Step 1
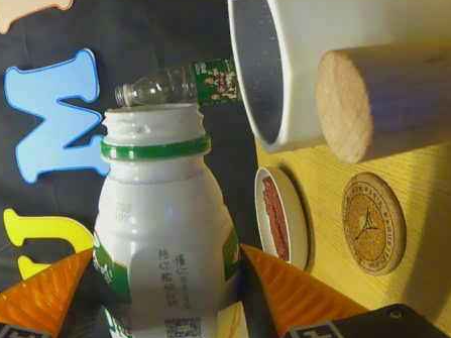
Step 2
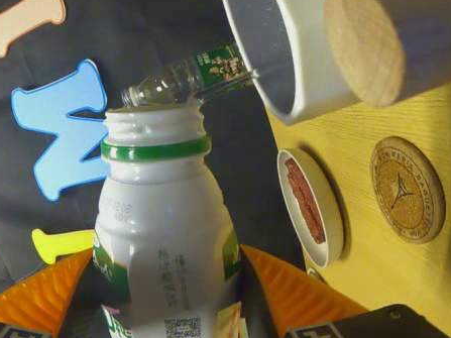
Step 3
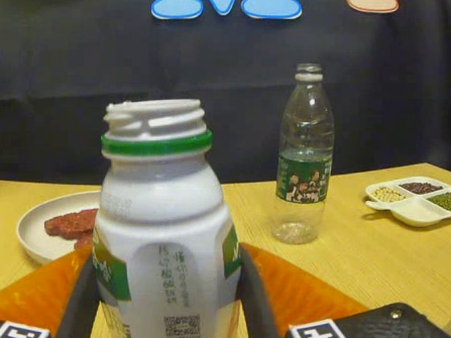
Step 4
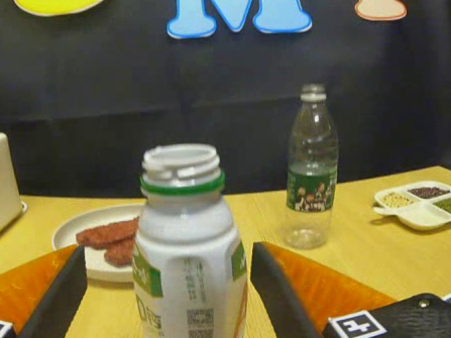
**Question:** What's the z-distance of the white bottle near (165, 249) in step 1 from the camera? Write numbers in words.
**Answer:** Ten centimetres.

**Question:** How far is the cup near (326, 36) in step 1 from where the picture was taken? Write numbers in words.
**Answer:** Eight centimetres.

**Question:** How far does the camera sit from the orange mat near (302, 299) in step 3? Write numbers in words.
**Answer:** Ten centimetres.

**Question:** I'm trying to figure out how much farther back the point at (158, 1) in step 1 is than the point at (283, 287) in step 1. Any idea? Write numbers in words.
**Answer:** Fifty-four centimetres.

